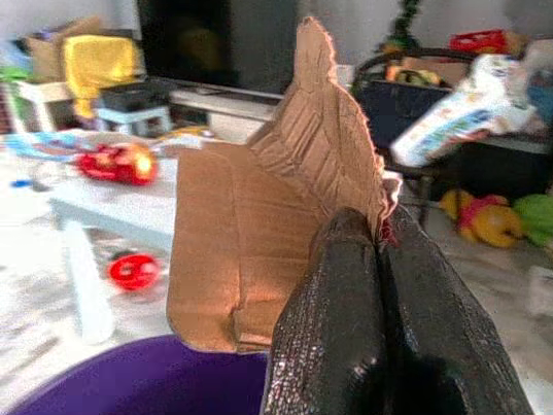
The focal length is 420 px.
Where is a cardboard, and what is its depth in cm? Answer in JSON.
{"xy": [254, 202], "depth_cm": 15.0}
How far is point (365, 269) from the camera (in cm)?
6.8
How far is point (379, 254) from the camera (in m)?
0.074
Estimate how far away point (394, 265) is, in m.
0.070
